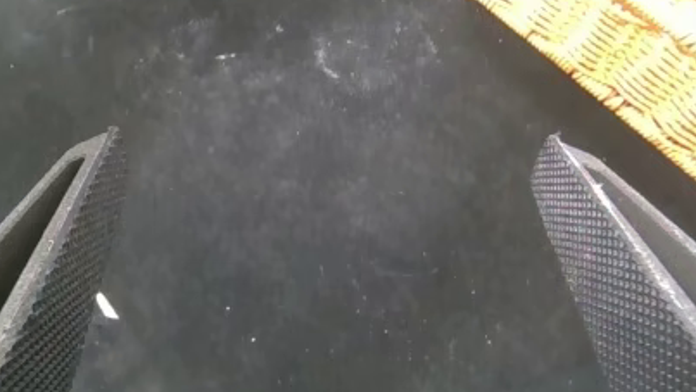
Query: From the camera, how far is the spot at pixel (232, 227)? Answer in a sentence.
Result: Seen from the camera, the spot at pixel (232, 227) lies at a depth of 27.9cm.
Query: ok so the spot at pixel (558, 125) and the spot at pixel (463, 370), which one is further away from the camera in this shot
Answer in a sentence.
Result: Of the spot at pixel (558, 125) and the spot at pixel (463, 370), the one sitting further away is the spot at pixel (558, 125).
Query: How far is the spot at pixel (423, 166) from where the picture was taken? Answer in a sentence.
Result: The depth of the spot at pixel (423, 166) is 29.9cm.
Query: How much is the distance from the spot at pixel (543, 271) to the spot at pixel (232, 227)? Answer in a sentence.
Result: A straight line from the spot at pixel (543, 271) to the spot at pixel (232, 227) would be 15.3cm long.
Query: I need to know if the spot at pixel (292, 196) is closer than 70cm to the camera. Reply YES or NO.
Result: YES
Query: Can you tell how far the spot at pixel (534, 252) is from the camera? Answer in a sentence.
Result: By my estimate, the spot at pixel (534, 252) is 28.5cm from the camera.
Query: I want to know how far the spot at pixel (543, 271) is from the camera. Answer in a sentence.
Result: The depth of the spot at pixel (543, 271) is 28.2cm.
